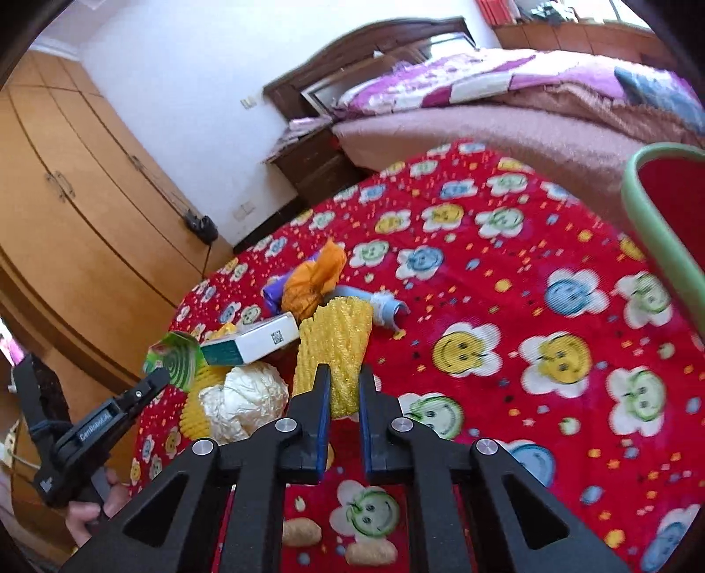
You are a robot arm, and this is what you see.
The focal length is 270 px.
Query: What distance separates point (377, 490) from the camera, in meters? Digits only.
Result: 0.112
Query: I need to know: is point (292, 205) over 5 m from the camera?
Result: no
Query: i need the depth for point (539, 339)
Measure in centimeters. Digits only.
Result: 11.5
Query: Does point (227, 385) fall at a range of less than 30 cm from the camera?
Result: yes
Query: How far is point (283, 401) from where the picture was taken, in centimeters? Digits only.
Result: 17.0
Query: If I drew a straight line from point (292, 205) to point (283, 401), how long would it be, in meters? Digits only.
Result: 2.015
